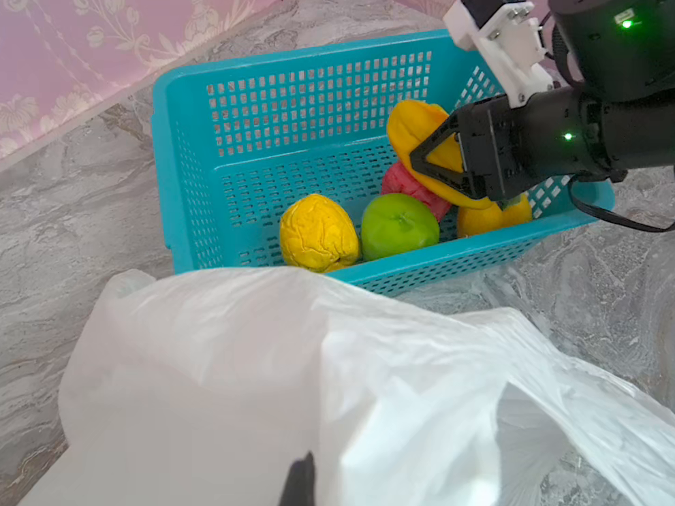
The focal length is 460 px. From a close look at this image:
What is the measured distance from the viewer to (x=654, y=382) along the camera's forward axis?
413mm

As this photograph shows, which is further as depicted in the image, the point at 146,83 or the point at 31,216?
the point at 146,83

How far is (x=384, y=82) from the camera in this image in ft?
1.668

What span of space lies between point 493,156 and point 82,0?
47.5 centimetres

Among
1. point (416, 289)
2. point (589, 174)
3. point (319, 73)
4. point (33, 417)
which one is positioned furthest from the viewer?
point (319, 73)

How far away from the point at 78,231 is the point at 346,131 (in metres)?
0.303

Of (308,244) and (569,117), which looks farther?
(308,244)

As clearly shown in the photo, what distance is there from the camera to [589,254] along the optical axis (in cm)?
48.2

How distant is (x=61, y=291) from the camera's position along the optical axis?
411mm

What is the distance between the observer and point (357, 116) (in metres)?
0.525

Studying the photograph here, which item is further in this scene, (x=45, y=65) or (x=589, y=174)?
(x=45, y=65)

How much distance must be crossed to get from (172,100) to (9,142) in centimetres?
23.6

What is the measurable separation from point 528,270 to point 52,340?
0.442 metres

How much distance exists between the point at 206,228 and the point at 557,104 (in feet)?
0.942

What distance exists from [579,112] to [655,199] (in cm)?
32.0

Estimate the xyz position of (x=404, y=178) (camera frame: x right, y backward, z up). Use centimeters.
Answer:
(6.3, -43.7, 6.7)

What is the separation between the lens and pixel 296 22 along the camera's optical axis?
0.686m

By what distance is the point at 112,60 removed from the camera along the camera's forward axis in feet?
1.828

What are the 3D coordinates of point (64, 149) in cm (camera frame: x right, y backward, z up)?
(-31.3, -50.5, 11.1)

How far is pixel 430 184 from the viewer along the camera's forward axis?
399mm

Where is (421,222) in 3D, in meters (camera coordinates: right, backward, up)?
(0.072, -0.400, 0.026)

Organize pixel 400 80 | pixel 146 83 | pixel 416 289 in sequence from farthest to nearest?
pixel 146 83 > pixel 400 80 > pixel 416 289

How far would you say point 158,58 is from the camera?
61.0 cm
